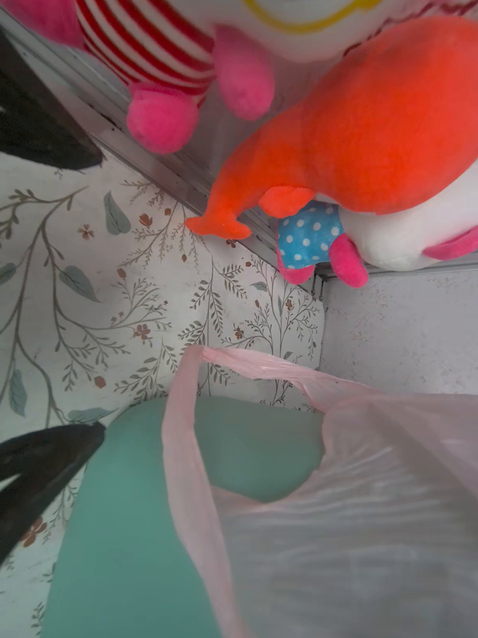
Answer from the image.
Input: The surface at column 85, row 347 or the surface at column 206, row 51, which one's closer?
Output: The surface at column 206, row 51.
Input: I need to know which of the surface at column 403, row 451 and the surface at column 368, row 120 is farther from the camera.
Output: The surface at column 368, row 120.
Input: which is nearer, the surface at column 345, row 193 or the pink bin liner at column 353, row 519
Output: The pink bin liner at column 353, row 519.
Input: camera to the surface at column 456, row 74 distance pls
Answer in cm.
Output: 11.9 cm.
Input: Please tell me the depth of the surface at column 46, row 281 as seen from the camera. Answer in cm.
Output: 17.8 cm.
